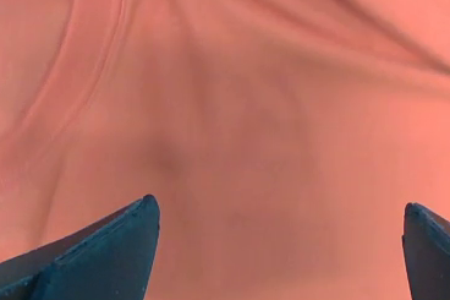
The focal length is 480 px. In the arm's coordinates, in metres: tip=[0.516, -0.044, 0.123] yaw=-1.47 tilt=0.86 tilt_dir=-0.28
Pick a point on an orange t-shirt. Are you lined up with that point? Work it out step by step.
Orange t-shirt: pixel (265, 47)
Spot straight below the gripper: (206, 169)
Gap right in the picture ≈ 0.032 m
Gap up in the picture ≈ 0.064 m
Picture right, in the arm's axes = (cos(yaw), sin(yaw)) = (cos(-1.47), sin(-1.47)) = (0.101, -0.995)
Picture up, in the arm's axes = (-sin(yaw), cos(yaw)) = (0.995, 0.101)
Move = gap right × picture right + gap up × picture up = 0.032 × (0.101, -0.995) + 0.064 × (0.995, 0.101) = (0.067, -0.025) m
Goal = tip + move = (0.516, -0.044) + (0.067, -0.025) = (0.583, -0.069) m
Length of the move = √(0.067² + (-0.025)²) = 0.072 m
Lined up (within 0.02 m)? 0.072 ≥ 0.02, so no
